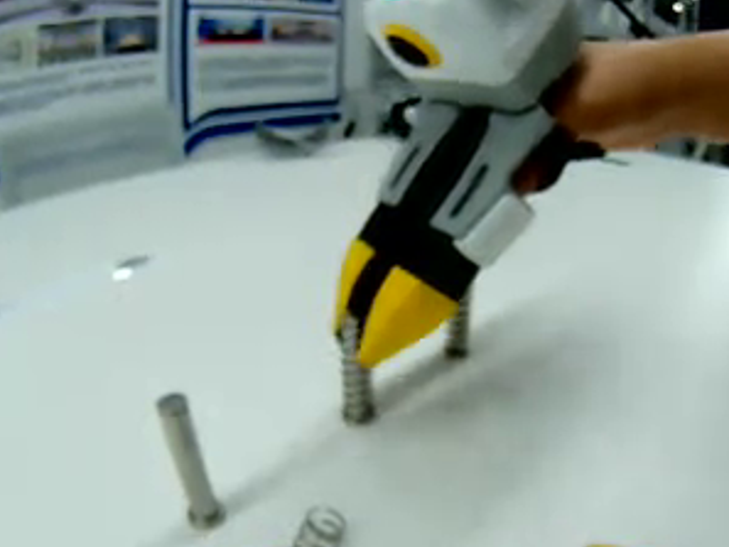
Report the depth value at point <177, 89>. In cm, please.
210.5 centimetres
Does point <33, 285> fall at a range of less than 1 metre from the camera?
yes
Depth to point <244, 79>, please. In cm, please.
231.8 centimetres
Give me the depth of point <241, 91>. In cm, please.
233.3 centimetres
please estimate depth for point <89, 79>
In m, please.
1.802 metres
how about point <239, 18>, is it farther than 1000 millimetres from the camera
yes
